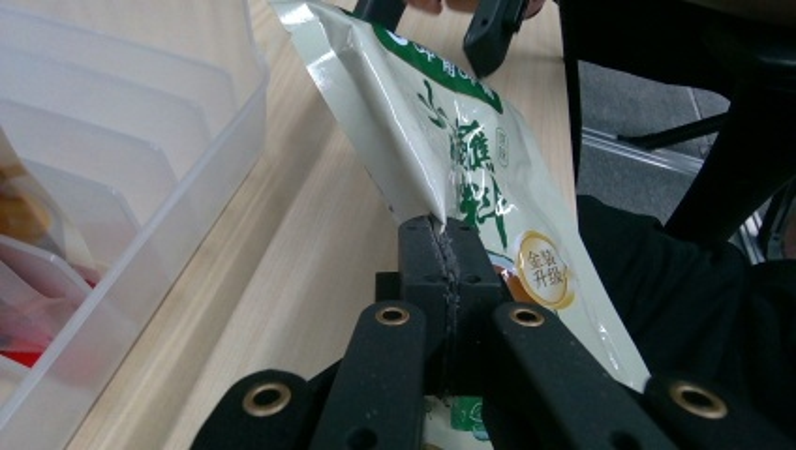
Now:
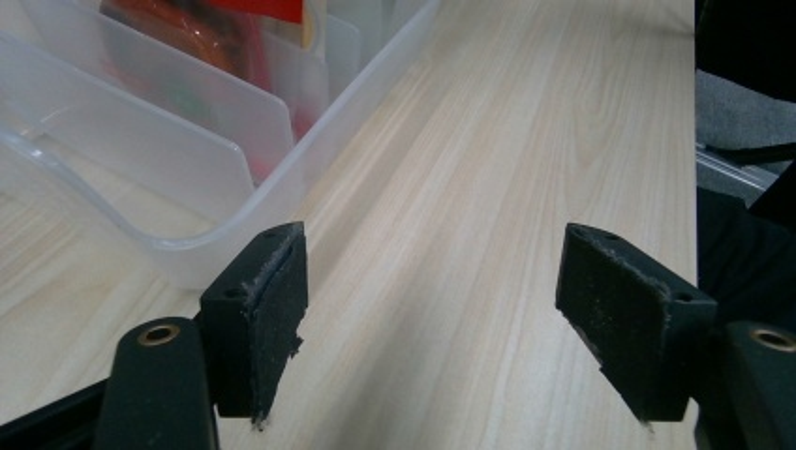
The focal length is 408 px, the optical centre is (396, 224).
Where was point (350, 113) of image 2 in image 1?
[141, 278]
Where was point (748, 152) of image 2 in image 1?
[655, 136]
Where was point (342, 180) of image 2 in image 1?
[162, 345]
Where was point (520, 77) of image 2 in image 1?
hidden
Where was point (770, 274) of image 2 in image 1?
[675, 310]
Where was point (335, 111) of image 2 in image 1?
[90, 307]
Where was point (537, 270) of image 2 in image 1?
hidden
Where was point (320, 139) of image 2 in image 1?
[77, 346]
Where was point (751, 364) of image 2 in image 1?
on the gripper
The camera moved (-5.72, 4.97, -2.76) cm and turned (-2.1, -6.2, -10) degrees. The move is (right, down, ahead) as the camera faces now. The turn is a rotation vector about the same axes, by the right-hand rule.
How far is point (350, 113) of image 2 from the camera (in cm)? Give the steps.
Same point in image 1: (141, 278)
Lens distortion: small
With the camera's turn undone = (141, 278) rotated by (2.1, 6.2, 10) degrees = (195, 222)
Shift in x = 195 - 350 = -155 px
Pixels from centre = 195 - 396 = -201 px
Depth = (focal length · move right - pixels from centre · move ahead) / shift = (408 · (-5.72) - (-201) · (-2.76)) / (-155) = (-2333.76 - 554.76) / (-155) = -2888.52 / (-155) = 18.6 cm
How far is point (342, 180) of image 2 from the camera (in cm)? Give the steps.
Same point in image 1: (162, 345)
Lens distortion: small
With the camera's turn undone = (162, 345) rotated by (2.1, 6.2, 10) degrees = (204, 287)
Shift in x = 204 - 342 = -138 px
Pixels from centre = 204 - 396 = -192 px
Depth = (focal length · move right - pixels from centre · move ahead) / shift = (408 · (-5.72) - (-192) · (-2.76)) / (-138) = (-2333.76 - 529.92) / (-138) = -2863.68 / (-138) = 20.8 cm
